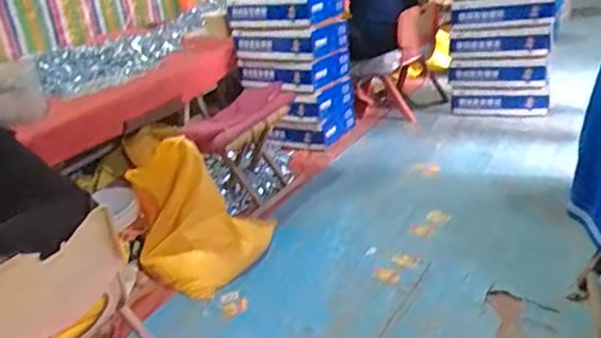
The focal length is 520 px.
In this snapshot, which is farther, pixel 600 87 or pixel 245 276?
pixel 245 276

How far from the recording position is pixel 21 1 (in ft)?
5.127

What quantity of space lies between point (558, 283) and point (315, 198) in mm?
797

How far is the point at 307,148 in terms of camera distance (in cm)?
207.9

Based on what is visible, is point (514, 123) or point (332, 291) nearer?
point (332, 291)

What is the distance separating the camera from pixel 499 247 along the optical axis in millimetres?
1463

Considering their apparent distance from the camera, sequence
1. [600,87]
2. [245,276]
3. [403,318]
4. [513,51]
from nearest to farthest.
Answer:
[600,87] < [403,318] < [245,276] < [513,51]

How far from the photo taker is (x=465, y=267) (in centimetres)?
143.1

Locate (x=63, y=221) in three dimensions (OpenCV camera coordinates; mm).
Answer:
(-449, 100, 990)

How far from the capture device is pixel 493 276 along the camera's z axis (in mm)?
1378

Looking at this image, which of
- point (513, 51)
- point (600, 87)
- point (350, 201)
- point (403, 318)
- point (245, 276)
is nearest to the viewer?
point (600, 87)

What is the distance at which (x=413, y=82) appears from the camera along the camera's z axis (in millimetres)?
2658

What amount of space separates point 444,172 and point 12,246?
1.399m

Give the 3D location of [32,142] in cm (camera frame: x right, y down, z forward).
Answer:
(-76.1, -7.6, 148.9)

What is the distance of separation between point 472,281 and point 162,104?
115.7 centimetres

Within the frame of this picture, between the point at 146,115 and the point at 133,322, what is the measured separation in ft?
2.640

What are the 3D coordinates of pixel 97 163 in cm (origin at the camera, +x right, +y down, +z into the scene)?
(-78.9, -2.0, 203.1)

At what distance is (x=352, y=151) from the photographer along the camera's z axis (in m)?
2.084

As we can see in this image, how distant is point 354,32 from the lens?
225.1 centimetres

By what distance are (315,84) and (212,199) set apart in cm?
70.1

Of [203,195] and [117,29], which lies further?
[117,29]

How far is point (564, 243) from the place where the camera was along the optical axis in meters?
1.397

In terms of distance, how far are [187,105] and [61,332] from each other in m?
1.148
